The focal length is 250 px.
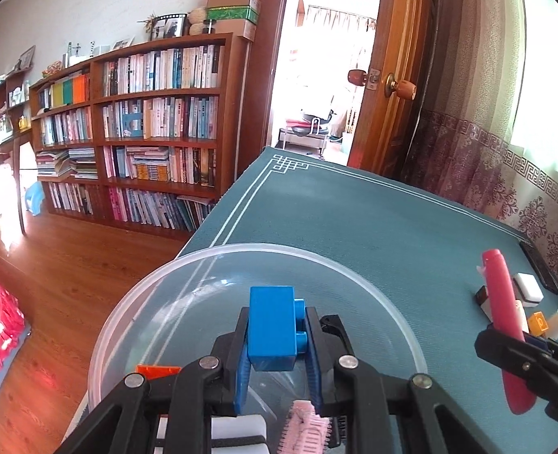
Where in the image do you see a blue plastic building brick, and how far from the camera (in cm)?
(273, 327), 9.2 cm

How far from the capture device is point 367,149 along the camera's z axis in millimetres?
603

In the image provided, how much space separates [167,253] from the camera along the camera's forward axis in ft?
4.100

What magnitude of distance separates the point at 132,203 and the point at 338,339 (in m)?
1.537

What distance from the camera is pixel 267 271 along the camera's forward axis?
0.690ft

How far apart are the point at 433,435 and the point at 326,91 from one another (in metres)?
4.178

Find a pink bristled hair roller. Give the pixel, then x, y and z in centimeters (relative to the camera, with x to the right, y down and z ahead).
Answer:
[298, 453], at (1.1, 11.8, 9.0)

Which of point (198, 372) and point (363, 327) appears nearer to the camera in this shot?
point (198, 372)

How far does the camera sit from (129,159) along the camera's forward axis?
118.0 cm

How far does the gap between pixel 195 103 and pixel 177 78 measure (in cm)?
16.6

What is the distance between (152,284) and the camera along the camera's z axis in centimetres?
16.4

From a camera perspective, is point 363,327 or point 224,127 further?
point 224,127

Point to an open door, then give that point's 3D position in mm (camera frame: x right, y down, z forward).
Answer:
[395,83], at (291, -368, 503)

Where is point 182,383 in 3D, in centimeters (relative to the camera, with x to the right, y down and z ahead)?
(-3.0, 4.8, 6.2)

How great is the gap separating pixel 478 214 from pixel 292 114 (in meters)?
2.805

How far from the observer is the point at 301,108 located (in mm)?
2792

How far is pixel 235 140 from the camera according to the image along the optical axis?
3.909 feet

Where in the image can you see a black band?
(237, 443)

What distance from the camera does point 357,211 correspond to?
0.359 meters

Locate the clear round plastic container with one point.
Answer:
(383, 299)

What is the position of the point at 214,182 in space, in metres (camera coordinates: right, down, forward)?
(-0.319, -0.227, 1.204)

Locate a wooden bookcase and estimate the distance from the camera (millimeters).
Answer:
(152,128), 1081 millimeters

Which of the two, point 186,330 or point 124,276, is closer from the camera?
point 186,330
